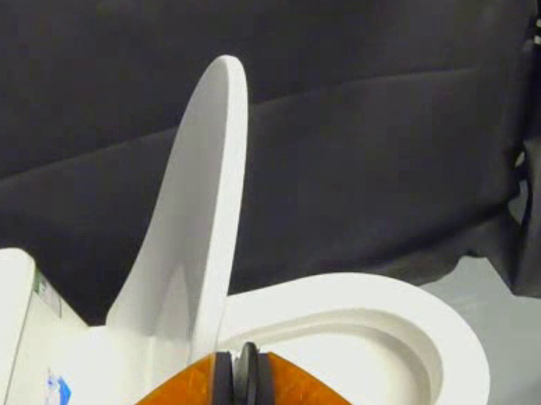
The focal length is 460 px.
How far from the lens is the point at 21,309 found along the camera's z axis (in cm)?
42.8

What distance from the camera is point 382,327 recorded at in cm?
58.6

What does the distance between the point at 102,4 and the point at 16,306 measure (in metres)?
0.473

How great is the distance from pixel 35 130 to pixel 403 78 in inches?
25.52

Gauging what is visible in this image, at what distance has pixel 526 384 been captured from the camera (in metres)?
0.867

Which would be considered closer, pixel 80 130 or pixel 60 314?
pixel 60 314

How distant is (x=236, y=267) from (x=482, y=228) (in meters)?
0.728

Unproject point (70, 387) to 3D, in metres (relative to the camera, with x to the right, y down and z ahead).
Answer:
(-0.222, 0.245, 0.446)

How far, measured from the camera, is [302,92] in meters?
0.751

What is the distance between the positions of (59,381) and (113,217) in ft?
1.247

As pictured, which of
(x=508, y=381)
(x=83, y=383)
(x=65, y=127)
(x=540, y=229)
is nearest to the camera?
(x=83, y=383)

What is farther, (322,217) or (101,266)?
(322,217)

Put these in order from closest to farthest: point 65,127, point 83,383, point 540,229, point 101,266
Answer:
point 83,383
point 65,127
point 101,266
point 540,229

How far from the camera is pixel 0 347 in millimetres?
369

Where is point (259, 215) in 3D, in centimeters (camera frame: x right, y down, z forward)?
(-2.1, 2.9, 85.9)

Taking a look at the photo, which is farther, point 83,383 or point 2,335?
point 83,383

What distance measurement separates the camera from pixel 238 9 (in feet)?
2.083

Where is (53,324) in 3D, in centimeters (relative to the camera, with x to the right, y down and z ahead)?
(-25.2, 16.9, 48.0)

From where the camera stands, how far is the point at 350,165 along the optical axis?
0.871 meters

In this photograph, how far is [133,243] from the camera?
79.3cm

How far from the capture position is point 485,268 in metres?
1.207

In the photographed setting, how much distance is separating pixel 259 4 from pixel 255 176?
0.339 m

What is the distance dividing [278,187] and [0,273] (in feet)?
1.689
